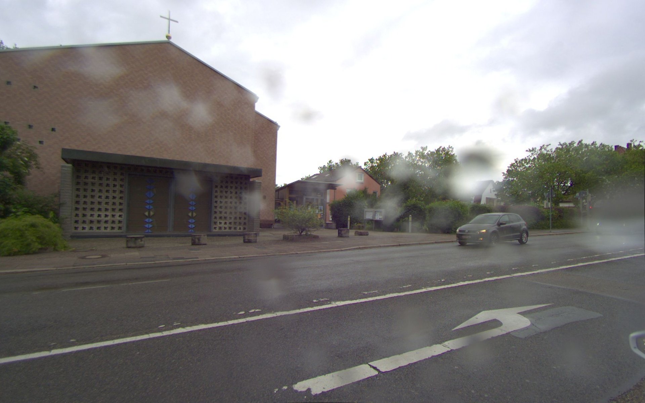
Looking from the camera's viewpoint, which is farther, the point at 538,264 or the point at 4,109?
the point at 4,109

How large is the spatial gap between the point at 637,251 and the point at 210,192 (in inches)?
761

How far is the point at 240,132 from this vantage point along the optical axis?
24.4 metres

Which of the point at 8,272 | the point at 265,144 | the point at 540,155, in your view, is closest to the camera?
the point at 8,272

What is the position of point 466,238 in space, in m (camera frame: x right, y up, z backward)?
(6.43, -1.51, -15.01)

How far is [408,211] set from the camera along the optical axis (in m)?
24.1

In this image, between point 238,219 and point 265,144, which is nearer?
point 238,219

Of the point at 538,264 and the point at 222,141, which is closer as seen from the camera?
the point at 538,264

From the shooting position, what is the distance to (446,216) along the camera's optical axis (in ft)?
71.2

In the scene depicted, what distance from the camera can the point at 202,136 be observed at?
22.9 metres

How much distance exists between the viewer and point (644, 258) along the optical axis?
9.54 meters

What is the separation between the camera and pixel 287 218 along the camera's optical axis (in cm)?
1543

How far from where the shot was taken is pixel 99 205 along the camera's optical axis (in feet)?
55.0

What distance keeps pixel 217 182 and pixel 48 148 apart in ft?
30.4

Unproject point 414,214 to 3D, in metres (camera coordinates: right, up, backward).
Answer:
(6.48, -0.73, -23.90)

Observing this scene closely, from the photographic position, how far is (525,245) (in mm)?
13056

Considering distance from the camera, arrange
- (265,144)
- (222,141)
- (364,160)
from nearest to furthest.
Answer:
(222,141) < (265,144) < (364,160)

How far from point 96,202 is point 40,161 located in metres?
4.95

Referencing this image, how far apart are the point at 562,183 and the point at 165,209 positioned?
60600 millimetres

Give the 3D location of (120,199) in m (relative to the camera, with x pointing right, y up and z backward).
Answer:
(-10.64, 0.22, -17.17)

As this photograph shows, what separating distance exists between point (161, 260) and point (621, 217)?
91.7 ft

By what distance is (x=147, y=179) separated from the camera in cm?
1801

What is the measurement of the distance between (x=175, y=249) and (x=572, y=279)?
37.5ft
